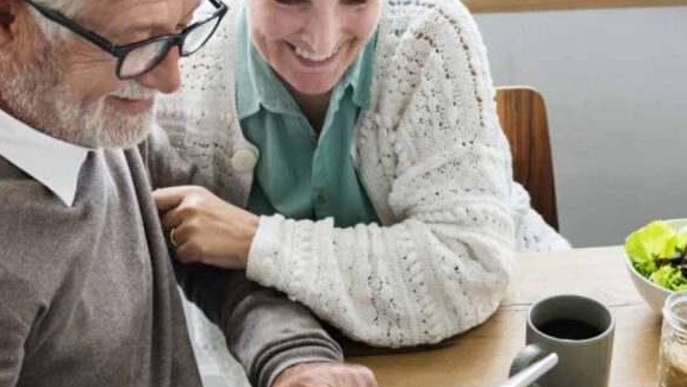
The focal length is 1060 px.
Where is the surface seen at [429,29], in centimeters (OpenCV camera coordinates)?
(11, -22, 142)

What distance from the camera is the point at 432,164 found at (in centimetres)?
138

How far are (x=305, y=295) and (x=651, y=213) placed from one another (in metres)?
1.35

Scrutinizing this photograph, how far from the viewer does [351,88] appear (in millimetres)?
1440

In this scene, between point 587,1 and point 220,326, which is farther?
point 587,1

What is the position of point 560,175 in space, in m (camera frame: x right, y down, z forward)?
(0.48, -0.04, 2.37)

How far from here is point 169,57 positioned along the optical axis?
1116 millimetres

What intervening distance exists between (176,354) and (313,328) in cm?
19

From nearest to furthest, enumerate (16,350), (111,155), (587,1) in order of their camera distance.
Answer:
(16,350)
(111,155)
(587,1)

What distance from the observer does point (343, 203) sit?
58.7 inches

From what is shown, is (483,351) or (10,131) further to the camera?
(483,351)

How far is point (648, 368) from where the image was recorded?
49.4 inches

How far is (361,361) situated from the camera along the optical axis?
1.29 meters

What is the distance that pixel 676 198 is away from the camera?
94.3 inches

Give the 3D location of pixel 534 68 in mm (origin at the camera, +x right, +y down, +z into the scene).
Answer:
(402, -264, 2242)

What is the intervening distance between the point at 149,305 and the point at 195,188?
188 mm

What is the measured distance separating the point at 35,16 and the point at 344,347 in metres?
0.55

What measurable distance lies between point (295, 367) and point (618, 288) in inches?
17.9

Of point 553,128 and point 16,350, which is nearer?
point 16,350

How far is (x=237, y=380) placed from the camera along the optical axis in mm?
1526

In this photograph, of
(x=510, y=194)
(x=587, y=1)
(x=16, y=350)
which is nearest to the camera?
(x=16, y=350)

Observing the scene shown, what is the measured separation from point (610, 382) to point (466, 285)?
8.1 inches

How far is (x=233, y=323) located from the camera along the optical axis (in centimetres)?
135
